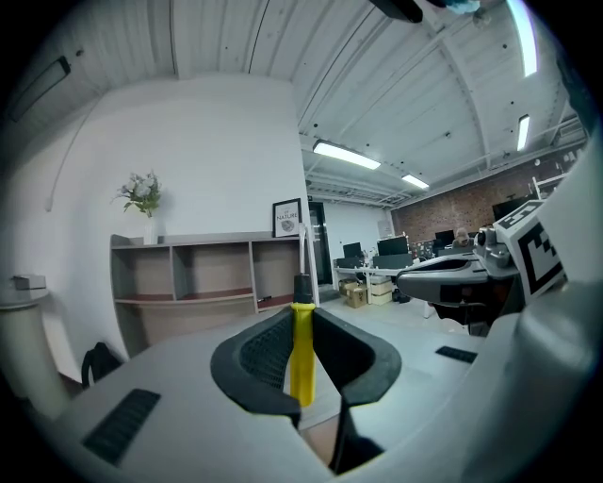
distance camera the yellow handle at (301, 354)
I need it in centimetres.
Approximately 9.4 cm.
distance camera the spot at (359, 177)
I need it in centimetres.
Approximately 311.7 cm.
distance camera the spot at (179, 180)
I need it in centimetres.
Approximately 55.9 cm.
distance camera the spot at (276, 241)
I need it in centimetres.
Approximately 61.0 cm.
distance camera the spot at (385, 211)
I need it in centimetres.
Approximately 486.5 cm.
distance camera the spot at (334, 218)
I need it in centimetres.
Approximately 412.4 cm.
